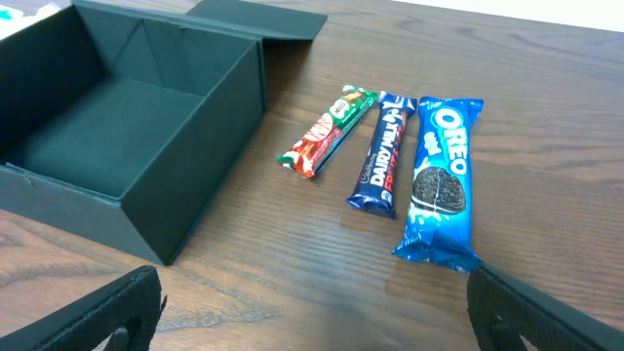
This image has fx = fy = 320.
Q1. fingertips—the Milo bar at [308, 155] distance?
A1. Roughly 17.4 cm.

